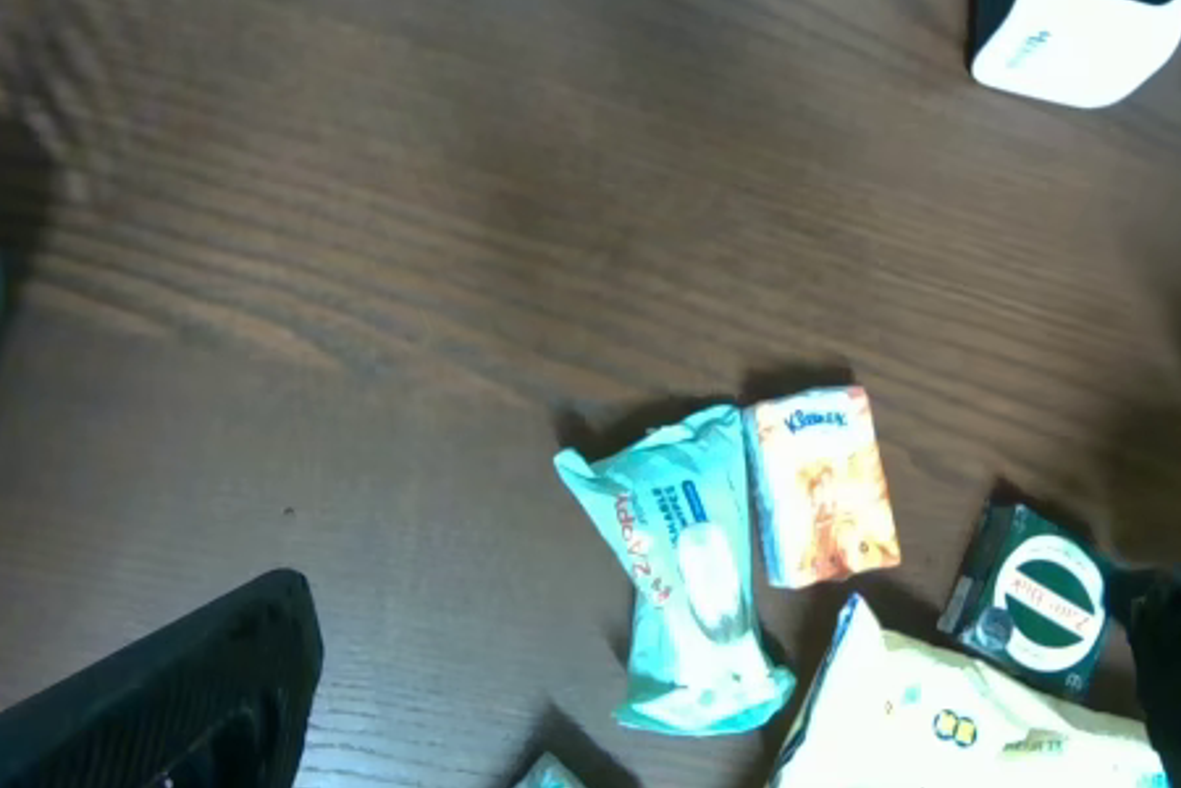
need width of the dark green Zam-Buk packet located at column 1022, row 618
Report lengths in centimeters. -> 6.4
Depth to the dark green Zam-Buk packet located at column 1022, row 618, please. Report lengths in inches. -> 14.1
